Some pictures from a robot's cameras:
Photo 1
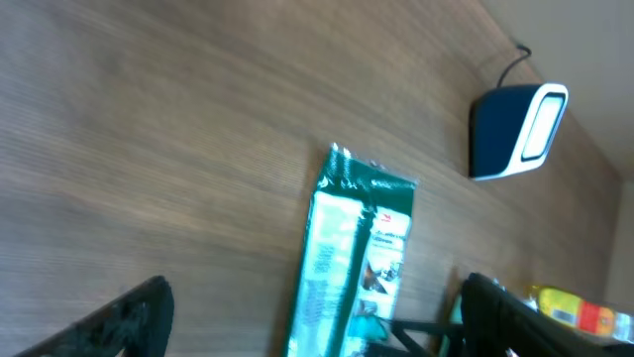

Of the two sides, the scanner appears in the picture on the right.
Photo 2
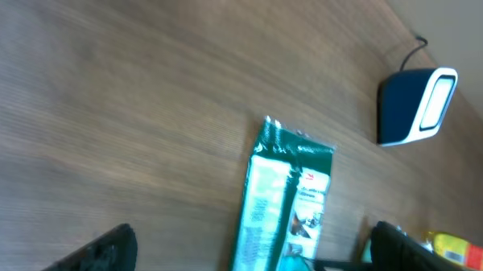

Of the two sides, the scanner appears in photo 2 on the right.
